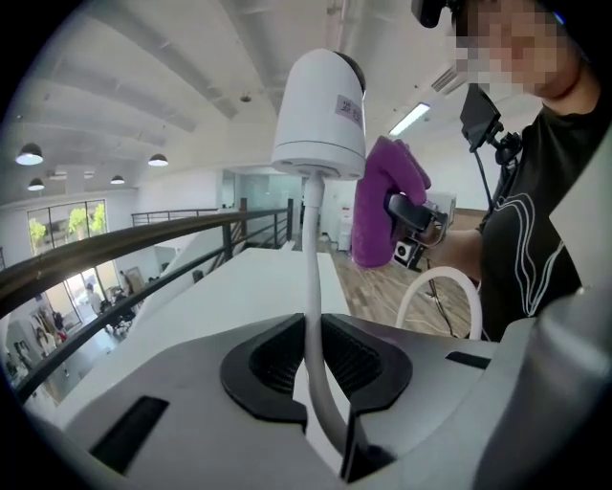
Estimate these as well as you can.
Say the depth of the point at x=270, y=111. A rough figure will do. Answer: 10ft
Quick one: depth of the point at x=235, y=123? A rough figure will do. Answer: 12ft
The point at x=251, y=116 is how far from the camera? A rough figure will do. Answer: 11ft
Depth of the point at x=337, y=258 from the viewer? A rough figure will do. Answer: 11ft
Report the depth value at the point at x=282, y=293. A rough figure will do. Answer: 2ft
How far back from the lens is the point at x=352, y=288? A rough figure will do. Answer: 7ft
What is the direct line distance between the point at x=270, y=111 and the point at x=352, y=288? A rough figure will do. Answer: 16ft
